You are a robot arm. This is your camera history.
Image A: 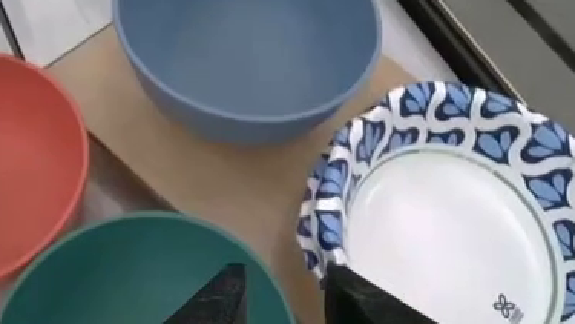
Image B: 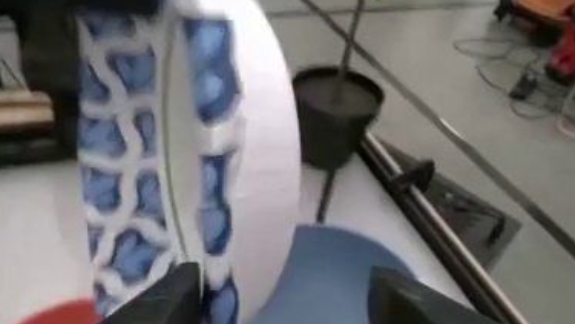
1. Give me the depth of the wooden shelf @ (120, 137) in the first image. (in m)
About 0.311 m
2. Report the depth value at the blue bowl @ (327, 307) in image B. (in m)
About 0.407 m
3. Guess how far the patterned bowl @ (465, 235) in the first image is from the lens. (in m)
About 0.318 m
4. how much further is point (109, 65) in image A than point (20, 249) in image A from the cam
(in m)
About 0.049 m
